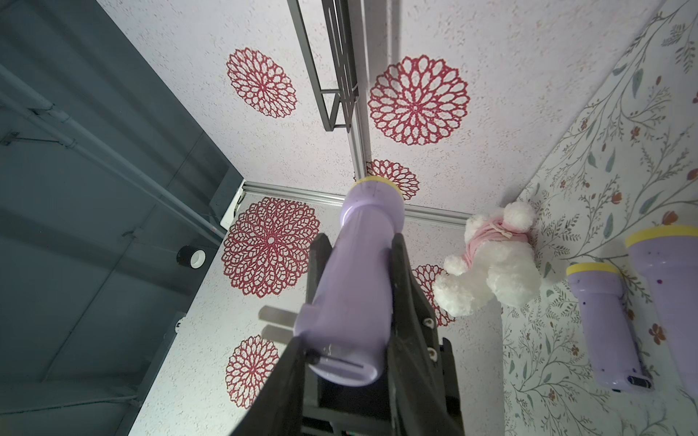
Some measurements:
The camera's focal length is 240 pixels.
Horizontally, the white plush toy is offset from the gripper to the right.
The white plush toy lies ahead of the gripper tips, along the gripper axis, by 26.5 centimeters.
